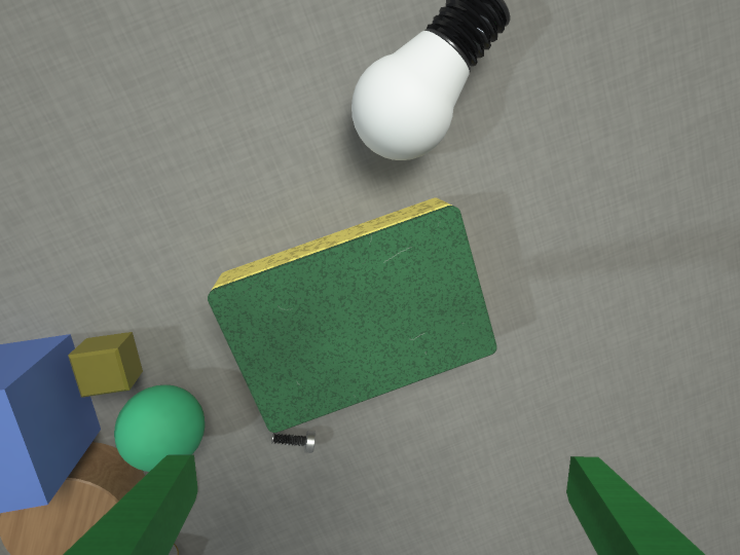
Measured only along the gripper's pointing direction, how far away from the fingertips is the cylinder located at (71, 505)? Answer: about 96 millimeters
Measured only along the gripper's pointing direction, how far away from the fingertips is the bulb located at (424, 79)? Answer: about 102 millimeters
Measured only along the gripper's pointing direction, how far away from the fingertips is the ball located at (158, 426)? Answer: about 94 millimeters
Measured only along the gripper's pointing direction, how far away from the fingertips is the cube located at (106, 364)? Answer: about 104 millimeters
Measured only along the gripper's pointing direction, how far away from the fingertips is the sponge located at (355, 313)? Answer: about 107 millimeters
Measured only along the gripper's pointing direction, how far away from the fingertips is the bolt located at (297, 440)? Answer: about 130 millimeters
